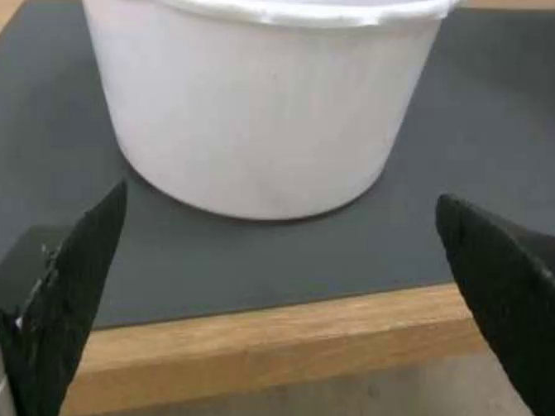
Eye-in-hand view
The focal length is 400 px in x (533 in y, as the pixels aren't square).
From where the camera is, is point <495, 317> the more distant one compared to point <117, 374>?
Answer:
no
Can you see whether point <110, 155> or point <237, 351> is farther from the camera?
Answer:
point <110, 155>
Find the distance between point <36, 69> and the camera. Round it. Say it as you would aloud.
Answer:
thirty-three centimetres
Measure the straight-line distance from point <495, 317> to point <110, 155>. Round it. Say it as you would aloud.
Answer:
twenty-three centimetres
Where along the depth axis is point <22, 141>, counting from the camera? Round it. Say it as you would aloud.
Answer:
twenty-six centimetres
